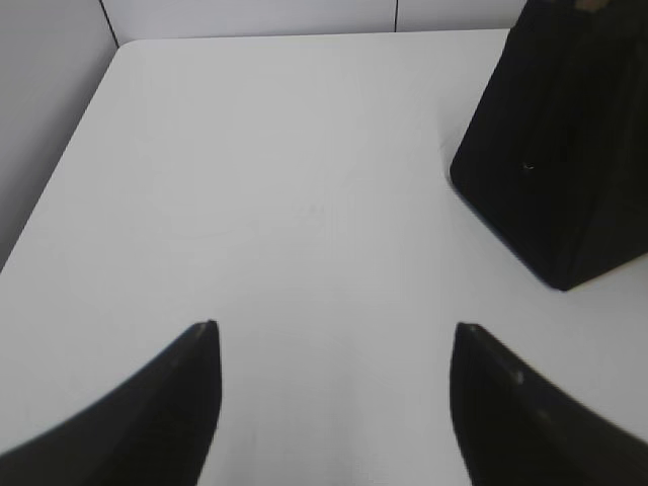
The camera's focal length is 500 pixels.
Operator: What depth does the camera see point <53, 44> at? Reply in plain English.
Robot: Along the camera's viewing axis, point <53, 44> is 57.6 centimetres out.
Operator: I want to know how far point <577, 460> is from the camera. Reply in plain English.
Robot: Looking through the camera, point <577, 460> is about 6.7 centimetres away.
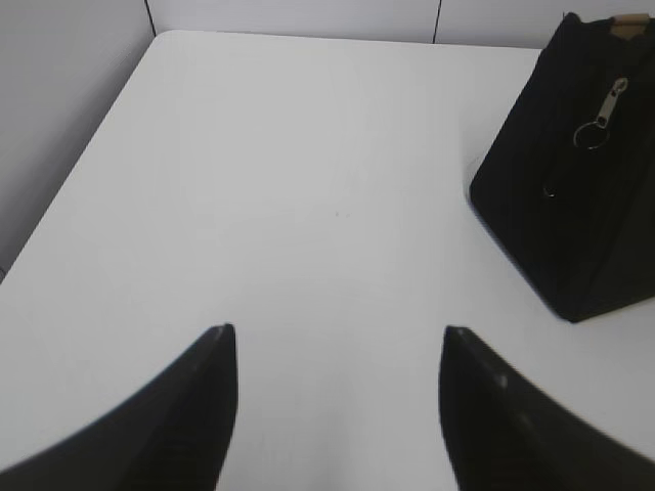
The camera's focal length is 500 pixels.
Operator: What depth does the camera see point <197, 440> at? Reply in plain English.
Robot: Along the camera's viewing axis, point <197, 440> is 9.1 centimetres out.
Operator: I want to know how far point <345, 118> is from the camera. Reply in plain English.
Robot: Looking through the camera, point <345, 118> is about 57.5 centimetres away.
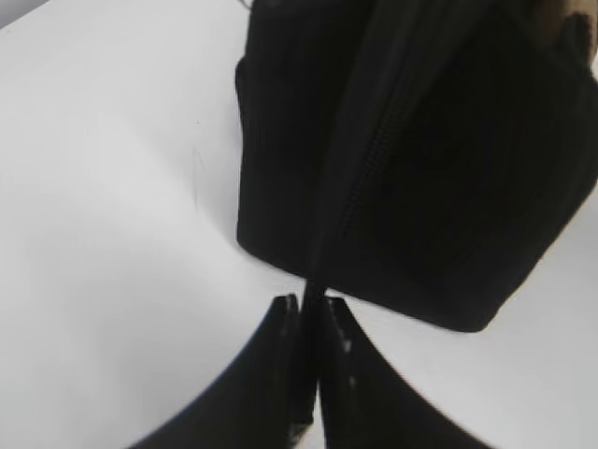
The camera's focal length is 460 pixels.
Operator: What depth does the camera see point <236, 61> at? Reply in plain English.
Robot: Along the camera's viewing axis, point <236, 61> is 31.4 centimetres out.
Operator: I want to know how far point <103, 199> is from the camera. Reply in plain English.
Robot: Looking through the camera, point <103, 199> is about 27.0 centimetres away.
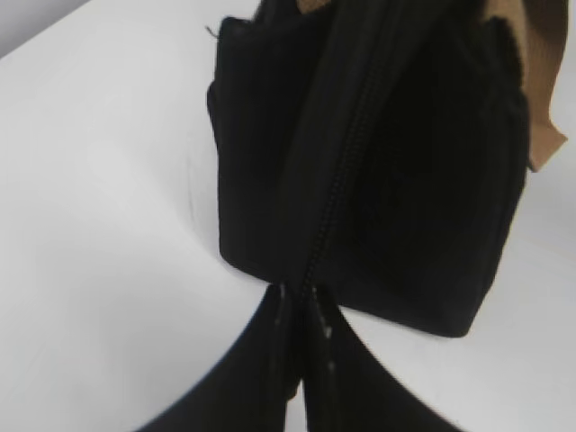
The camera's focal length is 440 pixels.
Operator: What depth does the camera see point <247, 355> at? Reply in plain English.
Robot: Along the camera's viewing axis, point <247, 355> is 8.3 centimetres out.
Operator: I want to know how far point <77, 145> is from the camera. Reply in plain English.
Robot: Looking through the camera, point <77, 145> is about 29.0 centimetres away.
